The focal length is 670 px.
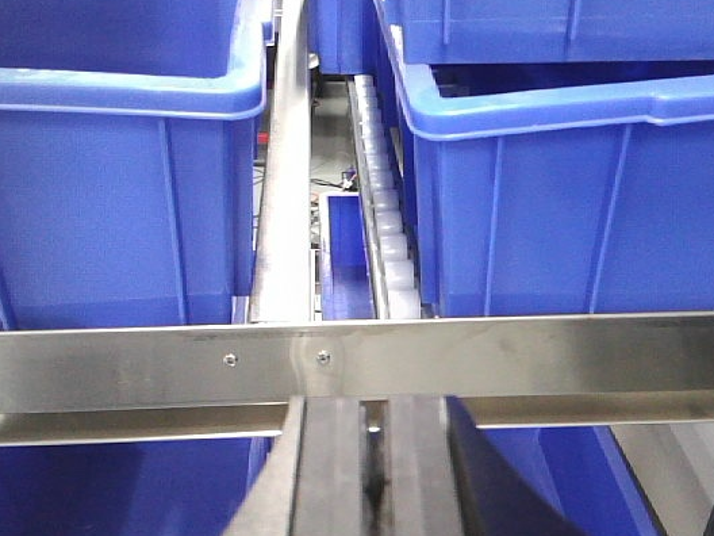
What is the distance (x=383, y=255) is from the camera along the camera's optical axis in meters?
0.54

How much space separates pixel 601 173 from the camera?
36.1 centimetres

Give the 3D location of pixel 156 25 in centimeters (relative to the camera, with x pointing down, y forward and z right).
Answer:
(-21.8, 60.3, -18.0)

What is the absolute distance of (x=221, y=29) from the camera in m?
0.61

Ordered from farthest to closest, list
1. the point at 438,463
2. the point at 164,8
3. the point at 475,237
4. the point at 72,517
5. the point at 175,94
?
the point at 72,517, the point at 164,8, the point at 475,237, the point at 175,94, the point at 438,463

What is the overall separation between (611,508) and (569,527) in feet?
2.59

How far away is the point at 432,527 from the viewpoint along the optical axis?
8.3 cm

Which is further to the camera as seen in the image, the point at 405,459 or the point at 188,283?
the point at 188,283

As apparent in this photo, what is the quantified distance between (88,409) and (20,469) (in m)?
0.54

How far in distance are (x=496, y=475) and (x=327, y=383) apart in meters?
0.35

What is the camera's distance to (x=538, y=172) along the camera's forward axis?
1.178 ft

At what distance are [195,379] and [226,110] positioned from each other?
18.2cm

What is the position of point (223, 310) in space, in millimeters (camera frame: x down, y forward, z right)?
(26, 412, -82)

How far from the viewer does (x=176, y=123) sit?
0.33 m

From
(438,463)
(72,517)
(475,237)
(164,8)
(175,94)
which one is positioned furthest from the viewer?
(72,517)

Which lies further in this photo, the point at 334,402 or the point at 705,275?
the point at 705,275

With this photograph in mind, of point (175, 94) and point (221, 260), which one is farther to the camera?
point (221, 260)

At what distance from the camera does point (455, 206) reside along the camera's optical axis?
0.37 meters

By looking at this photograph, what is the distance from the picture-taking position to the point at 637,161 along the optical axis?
1.165 feet

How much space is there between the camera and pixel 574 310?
422 millimetres

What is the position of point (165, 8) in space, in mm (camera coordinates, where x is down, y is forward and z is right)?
(-231, 597, -170)

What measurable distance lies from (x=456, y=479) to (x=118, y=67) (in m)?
0.62

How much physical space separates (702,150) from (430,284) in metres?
0.17
